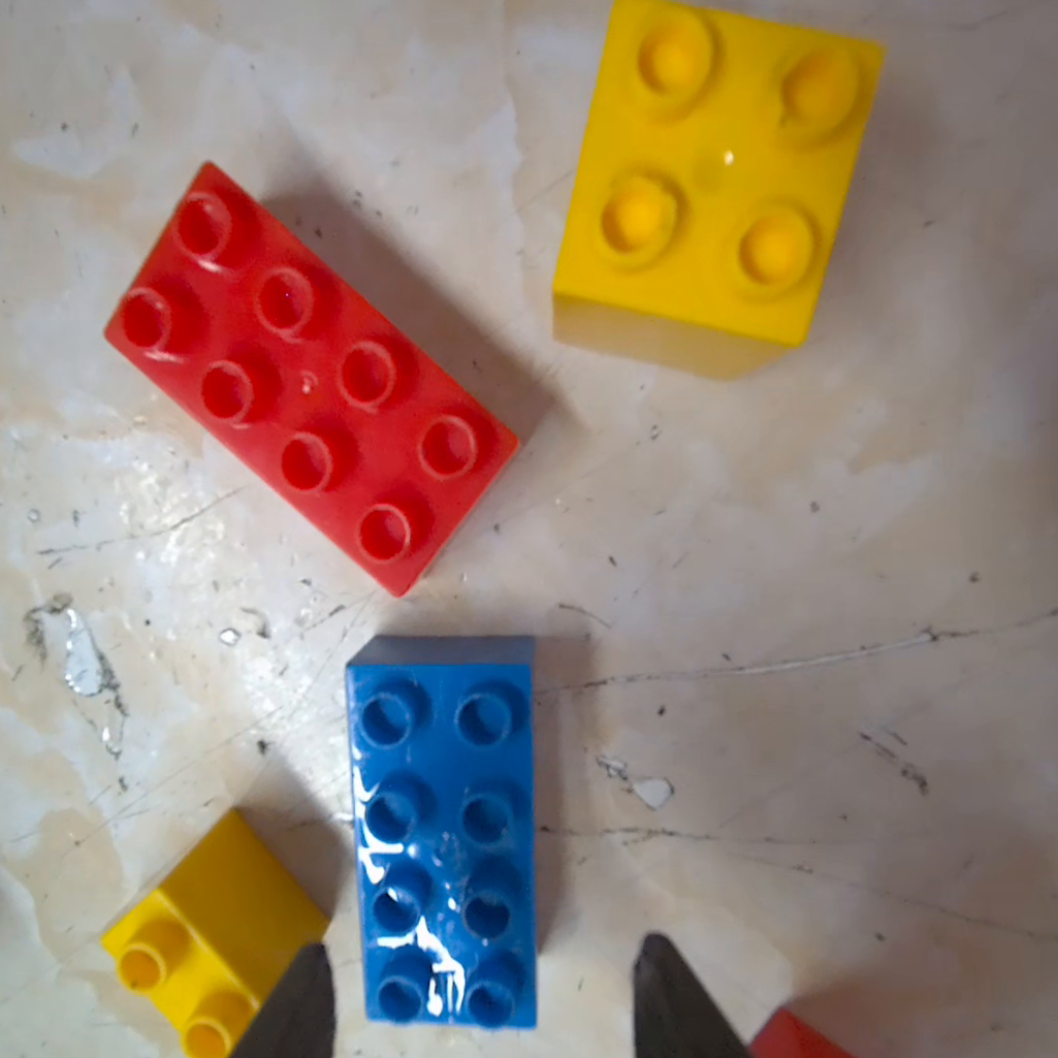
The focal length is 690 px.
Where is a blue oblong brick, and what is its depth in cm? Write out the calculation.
Position in the image: (444, 839)
Edges: (355, 835), (533, 832)
Apparent span = √((533 - 355)² + (835 - 832)²) = 178 px
True span ≈ 3.0 cm
Depth = focal length × true span / apparent span = 690 × 3.0 / 178 = 11.6 cm
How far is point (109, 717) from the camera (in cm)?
14.5
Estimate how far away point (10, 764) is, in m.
0.150
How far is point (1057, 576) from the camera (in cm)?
12.1
